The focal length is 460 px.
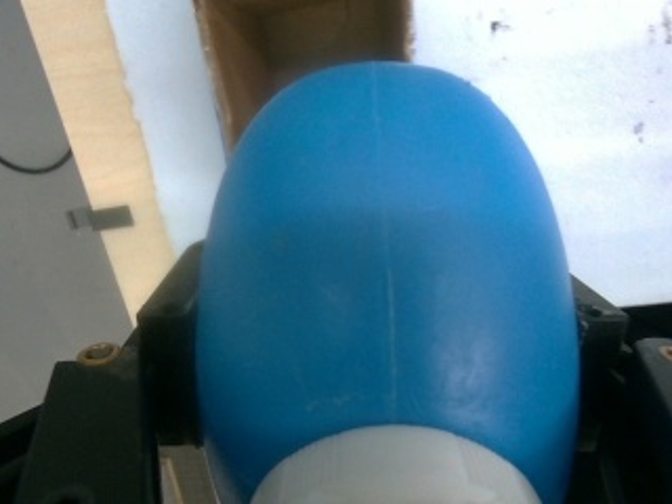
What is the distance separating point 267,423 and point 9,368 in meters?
1.610

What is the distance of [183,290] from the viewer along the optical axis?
82 mm

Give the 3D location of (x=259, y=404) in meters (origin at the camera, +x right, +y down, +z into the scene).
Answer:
(-0.011, 0.021, 0.064)

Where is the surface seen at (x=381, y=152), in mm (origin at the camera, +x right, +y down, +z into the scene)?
(7, -16, 72)

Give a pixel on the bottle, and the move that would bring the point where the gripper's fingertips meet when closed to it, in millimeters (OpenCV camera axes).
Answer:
[383,284], offset (3, -3, -49)

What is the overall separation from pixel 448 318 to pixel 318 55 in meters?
0.345

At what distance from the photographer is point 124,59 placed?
376 millimetres

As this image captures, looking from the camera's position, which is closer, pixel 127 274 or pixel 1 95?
pixel 127 274

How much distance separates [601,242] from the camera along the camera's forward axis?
1.354 ft

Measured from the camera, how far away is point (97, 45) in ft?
1.264

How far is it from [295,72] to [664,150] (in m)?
0.308

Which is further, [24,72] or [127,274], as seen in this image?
[24,72]

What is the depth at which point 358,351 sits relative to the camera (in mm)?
63

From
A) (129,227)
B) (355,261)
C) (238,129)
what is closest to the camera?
(355,261)

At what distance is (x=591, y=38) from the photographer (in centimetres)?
35.6

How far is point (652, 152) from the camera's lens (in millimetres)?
384

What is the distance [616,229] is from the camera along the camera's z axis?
408 millimetres
